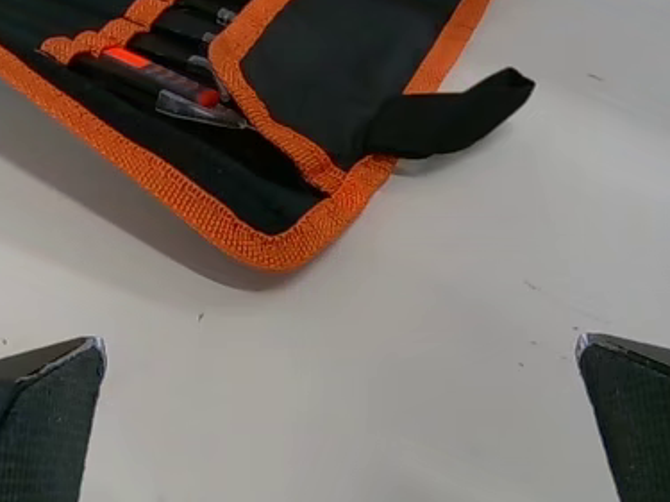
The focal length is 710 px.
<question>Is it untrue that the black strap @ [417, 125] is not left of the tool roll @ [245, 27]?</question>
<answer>no</answer>
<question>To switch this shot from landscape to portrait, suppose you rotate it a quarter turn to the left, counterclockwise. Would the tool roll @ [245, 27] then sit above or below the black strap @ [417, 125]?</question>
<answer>below</answer>
